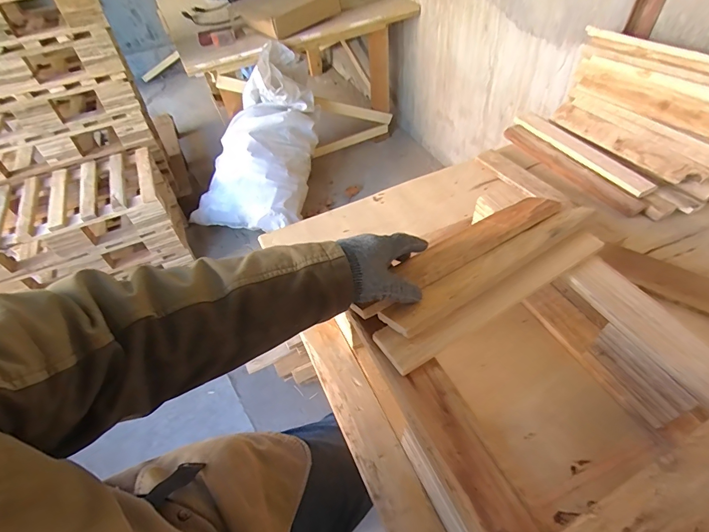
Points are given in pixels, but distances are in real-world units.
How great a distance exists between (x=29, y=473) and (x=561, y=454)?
0.539 m

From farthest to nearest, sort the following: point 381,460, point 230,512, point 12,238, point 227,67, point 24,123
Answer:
point 227,67 > point 24,123 > point 12,238 > point 381,460 > point 230,512

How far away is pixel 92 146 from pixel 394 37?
1.416 m

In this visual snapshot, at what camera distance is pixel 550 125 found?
92.2 centimetres

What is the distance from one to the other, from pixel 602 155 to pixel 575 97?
19.5 cm

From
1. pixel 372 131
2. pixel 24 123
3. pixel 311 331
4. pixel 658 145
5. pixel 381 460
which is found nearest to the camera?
pixel 381 460

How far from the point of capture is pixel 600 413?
0.513 meters

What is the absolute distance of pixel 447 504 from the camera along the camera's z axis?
0.431 meters

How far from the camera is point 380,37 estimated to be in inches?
69.79

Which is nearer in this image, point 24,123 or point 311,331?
point 311,331

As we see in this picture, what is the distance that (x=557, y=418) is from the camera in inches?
20.39

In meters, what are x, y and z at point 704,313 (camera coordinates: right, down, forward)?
(0.536, 0.073, 0.595)

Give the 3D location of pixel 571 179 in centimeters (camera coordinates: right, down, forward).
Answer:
(45.7, -18.2, 81.3)

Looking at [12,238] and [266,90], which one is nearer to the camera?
[12,238]

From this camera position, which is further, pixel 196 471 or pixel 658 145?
pixel 658 145

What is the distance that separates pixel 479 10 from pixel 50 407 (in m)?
1.606

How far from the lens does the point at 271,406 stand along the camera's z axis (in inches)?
45.91

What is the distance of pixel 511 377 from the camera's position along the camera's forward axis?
558mm

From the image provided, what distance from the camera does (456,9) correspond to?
4.766 ft

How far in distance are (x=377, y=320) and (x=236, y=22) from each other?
1847mm

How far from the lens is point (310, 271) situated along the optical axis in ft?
1.286

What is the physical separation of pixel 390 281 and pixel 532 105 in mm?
1125

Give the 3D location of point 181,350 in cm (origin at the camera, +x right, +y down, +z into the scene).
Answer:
(-15.9, 7.7, 33.9)
